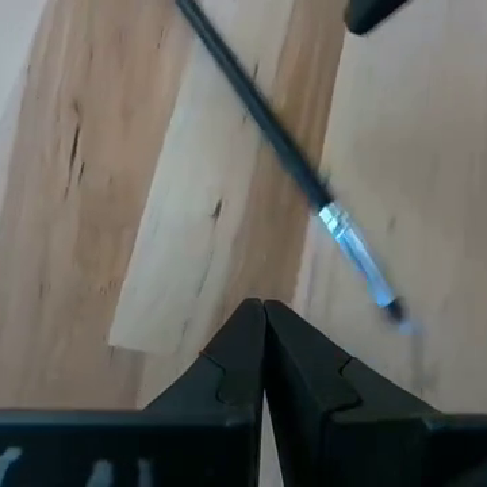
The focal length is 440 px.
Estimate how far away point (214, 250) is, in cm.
11.4
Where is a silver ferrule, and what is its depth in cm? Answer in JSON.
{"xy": [336, 218], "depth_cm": 11.9}
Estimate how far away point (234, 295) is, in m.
0.112
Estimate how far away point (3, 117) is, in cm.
11.6
